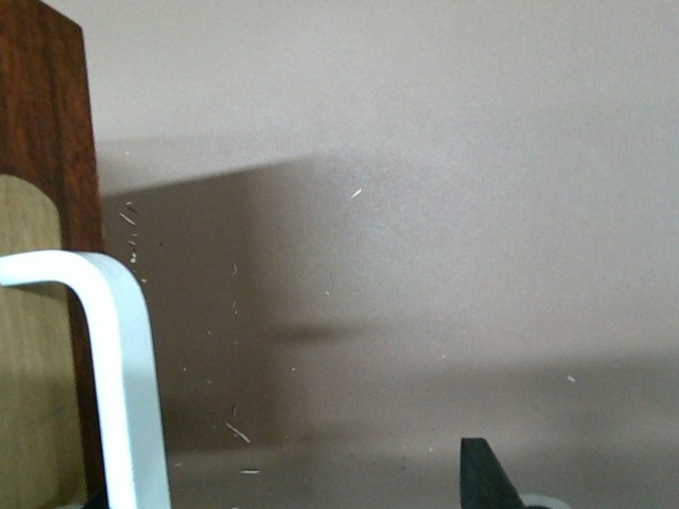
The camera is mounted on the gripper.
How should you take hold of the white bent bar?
Close the jaws across its narrow width.

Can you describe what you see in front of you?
I see a plain greyish surface with shadows across it and small pale bits of debris scattered about. On the left is a wooden object in dark reddish-brown and lighter tan, with a white bent bar in front of it. A dark, angular piece pokes in at the bottom edge towards the right.

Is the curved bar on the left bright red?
No, the curved bar on the left is white.

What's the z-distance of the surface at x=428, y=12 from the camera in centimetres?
about 26.1 centimetres

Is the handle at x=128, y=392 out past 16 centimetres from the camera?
no

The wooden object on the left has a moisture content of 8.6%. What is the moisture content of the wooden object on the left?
8.6%

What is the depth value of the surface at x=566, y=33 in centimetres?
about 24.5 centimetres

